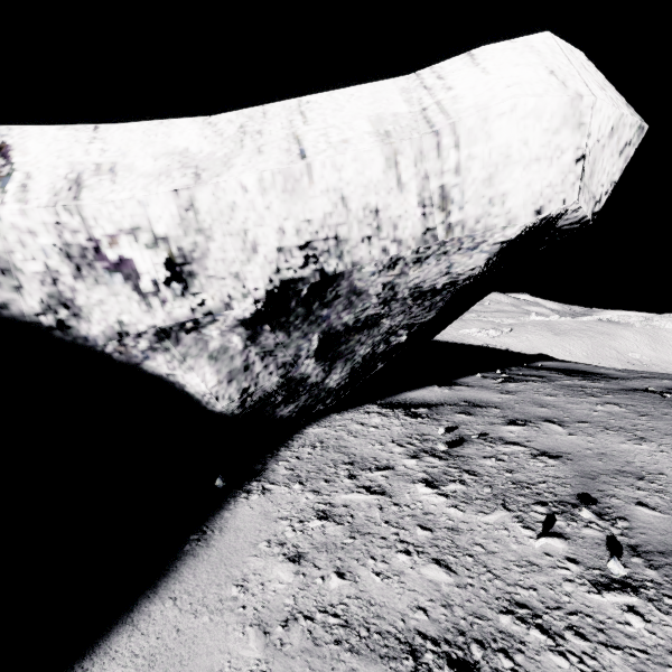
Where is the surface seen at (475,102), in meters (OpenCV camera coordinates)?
(0.65, -1.09, 1.65)

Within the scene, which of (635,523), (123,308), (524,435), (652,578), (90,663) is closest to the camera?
(90,663)

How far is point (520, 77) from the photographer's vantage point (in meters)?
1.65

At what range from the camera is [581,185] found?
5.80 feet

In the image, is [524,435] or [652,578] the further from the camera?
[524,435]

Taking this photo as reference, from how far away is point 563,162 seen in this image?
1.70 metres

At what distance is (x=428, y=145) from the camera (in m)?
1.69

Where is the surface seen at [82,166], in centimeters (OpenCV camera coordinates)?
(-116, -78, 165)

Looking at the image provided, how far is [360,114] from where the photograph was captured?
5.90ft

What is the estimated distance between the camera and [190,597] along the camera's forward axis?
117 cm

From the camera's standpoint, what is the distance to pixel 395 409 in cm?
298

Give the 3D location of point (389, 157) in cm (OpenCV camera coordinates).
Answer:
(25, -85, 168)

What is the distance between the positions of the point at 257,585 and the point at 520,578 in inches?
33.8

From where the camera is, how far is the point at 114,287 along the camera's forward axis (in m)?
1.66

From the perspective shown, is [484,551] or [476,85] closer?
[484,551]

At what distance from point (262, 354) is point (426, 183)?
127 centimetres

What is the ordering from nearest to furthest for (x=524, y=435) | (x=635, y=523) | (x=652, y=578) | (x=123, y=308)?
(x=652, y=578) < (x=635, y=523) < (x=123, y=308) < (x=524, y=435)

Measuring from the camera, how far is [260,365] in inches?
83.5

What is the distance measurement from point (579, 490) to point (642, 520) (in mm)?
252

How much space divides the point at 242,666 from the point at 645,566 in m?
1.28

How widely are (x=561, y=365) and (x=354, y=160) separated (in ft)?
15.8

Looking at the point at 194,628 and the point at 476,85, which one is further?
the point at 476,85

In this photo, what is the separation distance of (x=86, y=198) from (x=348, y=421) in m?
2.09
